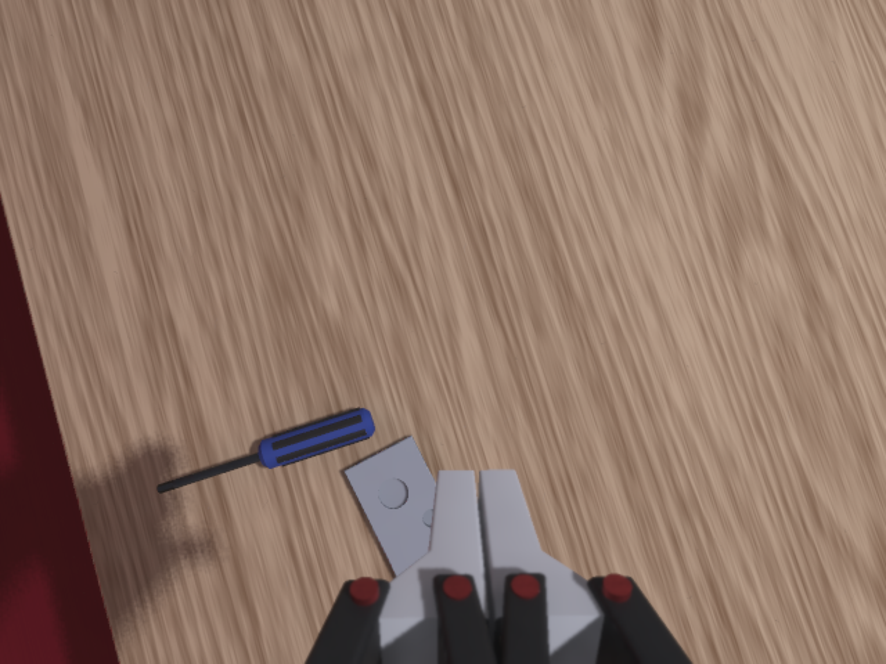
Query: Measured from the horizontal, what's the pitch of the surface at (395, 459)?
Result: ~0 degrees.
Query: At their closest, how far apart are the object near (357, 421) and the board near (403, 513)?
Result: ~0.4 inches.
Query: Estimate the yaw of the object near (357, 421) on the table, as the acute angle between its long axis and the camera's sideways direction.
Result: ~18 degrees.
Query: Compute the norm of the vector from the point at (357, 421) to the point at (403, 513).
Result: ~2.5 inches.
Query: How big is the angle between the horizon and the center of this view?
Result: ~84 degrees.
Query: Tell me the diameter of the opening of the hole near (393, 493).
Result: ~0.7 inches.
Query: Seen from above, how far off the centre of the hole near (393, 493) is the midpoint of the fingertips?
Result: ~1.9 inches.
